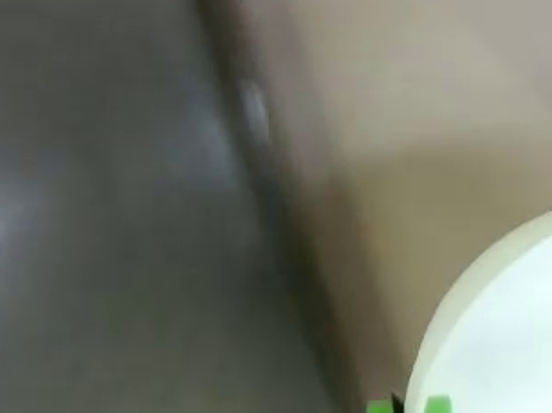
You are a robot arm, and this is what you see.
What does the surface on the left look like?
Dark grey and slightly shiny

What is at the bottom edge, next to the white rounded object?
Bright green pieces

Pixel (414, 89) is how far from the camera? Tell me briefly.
Close to 24.7 cm.

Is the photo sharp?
No, most of it is blurred, apparently by motion.

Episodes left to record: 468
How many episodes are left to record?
There are 468 episodes left to record.

